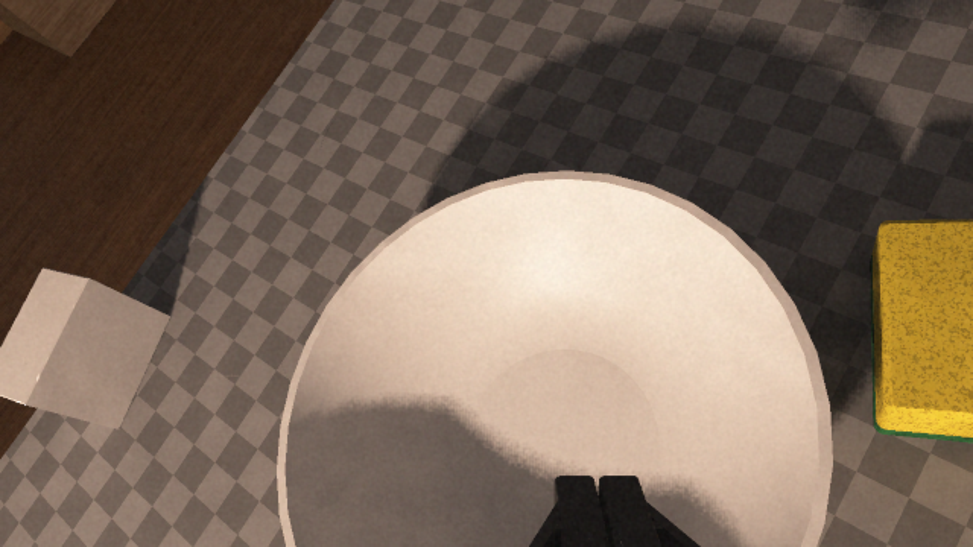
Is the block at [78, 348] positioned to the left or right of the gripper in this frame? Reply in plain English.
Answer:
The block at [78, 348] is positioned to the gripper's left.
How far must the jaws travel forward to reach the level of the bowl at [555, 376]? (in inches) Reply in plain English.
Answer:
Along where the gripper points, the separation between its tips and the bowl is 4.4 inches.
Tell me the along-axis distance from the gripper's tips to the point at [806, 450]. (in inches) Reply in plain English.
Answer:
Projected onto the approach axis, the distance from the fingertips to the point at [806, 450] comes to 1.8 inches.
Which is closest to the gripper fingers — the point at [403, 359] or the point at [126, 453]? Reply in plain English.
Answer:
Of the point at [403, 359] and the point at [126, 453], the manipulator's fingertips sit nearer to the point at [403, 359].
